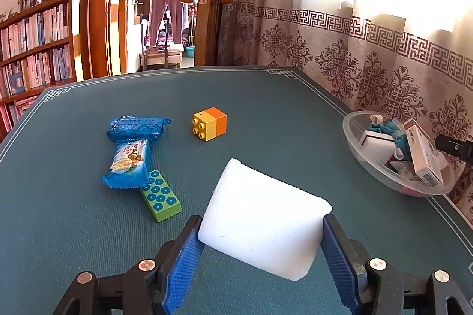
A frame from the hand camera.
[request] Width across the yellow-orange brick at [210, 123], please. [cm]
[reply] 5.4 centimetres
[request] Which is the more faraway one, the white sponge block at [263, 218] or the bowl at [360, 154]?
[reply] the bowl
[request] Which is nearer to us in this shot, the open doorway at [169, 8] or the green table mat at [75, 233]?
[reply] the green table mat
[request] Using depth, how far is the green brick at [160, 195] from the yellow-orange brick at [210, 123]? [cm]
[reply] 13.5 centimetres
